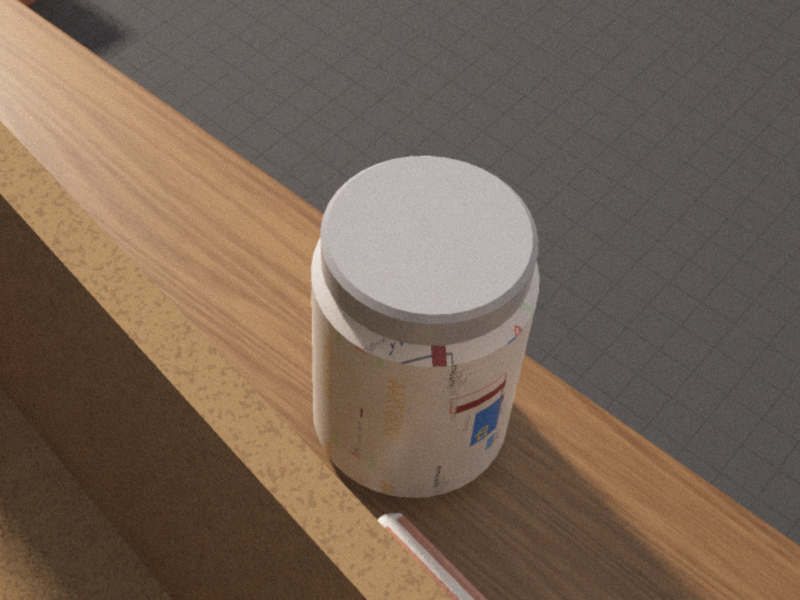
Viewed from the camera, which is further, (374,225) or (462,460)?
(462,460)

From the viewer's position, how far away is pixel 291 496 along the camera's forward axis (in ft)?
0.809

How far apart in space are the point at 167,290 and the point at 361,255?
0.492 feet

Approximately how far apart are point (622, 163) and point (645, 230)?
104mm

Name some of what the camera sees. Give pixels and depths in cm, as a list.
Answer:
- jar (420, 322): 35.1 cm

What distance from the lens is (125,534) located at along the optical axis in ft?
1.346

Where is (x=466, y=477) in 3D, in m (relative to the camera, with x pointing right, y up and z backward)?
(0.024, -0.063, -0.431)

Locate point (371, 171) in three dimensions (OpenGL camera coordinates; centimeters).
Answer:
(-0.9, 4.1, -38.4)

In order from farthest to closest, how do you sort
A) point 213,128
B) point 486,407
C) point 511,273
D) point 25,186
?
1. point 213,128
2. point 486,407
3. point 511,273
4. point 25,186

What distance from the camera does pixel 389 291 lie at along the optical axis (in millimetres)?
355

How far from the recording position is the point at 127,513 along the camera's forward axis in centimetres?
38.6

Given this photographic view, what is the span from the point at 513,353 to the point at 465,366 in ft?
0.072

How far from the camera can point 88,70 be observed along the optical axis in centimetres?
56.2

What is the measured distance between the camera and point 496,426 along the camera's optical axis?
41.6 cm

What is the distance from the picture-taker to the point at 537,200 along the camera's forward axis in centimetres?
139.6

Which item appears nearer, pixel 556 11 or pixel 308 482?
pixel 308 482

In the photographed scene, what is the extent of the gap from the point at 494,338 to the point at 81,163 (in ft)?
0.791

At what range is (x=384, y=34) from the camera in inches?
61.22
